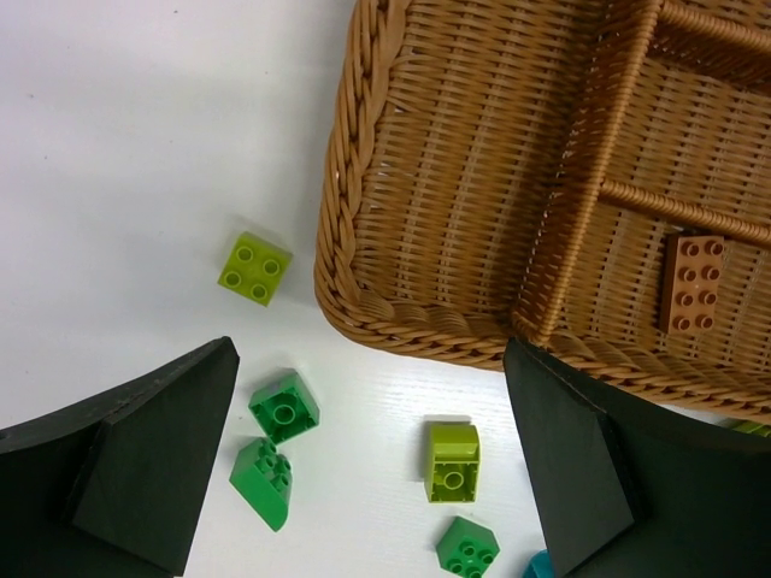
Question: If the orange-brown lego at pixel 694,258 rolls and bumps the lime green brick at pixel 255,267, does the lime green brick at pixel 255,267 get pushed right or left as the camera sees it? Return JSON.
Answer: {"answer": "left"}

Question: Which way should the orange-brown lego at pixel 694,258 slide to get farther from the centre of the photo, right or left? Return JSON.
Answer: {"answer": "right"}

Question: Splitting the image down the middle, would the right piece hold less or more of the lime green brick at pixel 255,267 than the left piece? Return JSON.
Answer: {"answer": "less"}

